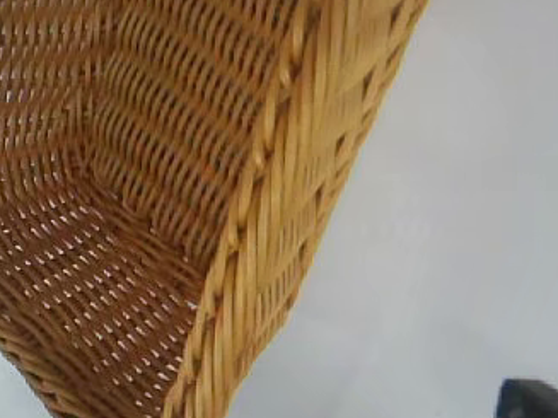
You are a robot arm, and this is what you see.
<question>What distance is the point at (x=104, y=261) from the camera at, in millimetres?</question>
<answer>357</answer>
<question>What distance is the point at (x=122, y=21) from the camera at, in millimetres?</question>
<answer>360</answer>
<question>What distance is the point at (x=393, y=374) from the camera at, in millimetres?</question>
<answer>317</answer>
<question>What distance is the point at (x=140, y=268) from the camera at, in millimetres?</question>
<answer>355</answer>
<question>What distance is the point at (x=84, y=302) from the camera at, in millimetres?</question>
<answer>336</answer>
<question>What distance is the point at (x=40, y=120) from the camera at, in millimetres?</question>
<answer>365</answer>
